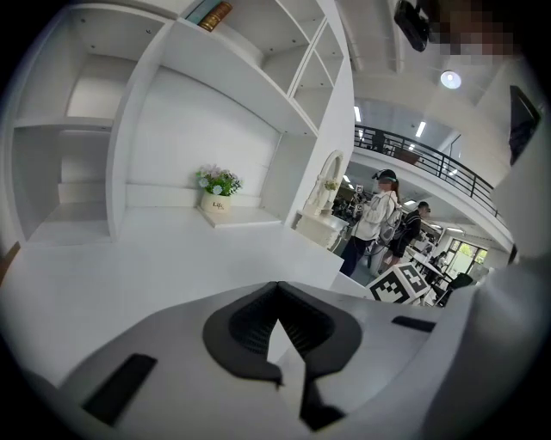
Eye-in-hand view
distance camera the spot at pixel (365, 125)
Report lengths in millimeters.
3742mm
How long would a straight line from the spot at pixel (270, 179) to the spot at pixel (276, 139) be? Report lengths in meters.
0.241m
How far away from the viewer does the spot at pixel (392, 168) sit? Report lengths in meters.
2.717m
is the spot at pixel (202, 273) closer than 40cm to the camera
yep
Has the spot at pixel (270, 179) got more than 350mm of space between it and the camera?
yep
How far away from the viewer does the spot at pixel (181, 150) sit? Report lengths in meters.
0.390m
